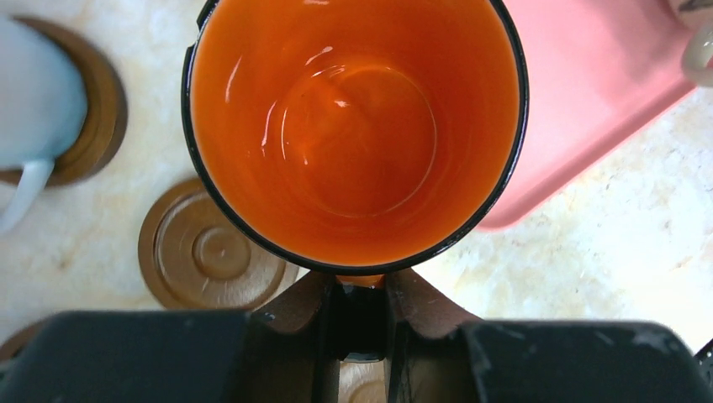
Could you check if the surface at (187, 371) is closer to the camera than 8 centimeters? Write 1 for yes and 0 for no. 1
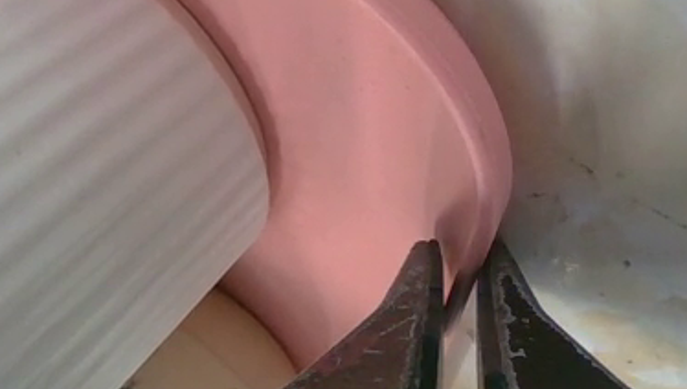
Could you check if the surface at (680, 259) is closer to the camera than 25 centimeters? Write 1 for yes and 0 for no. 1
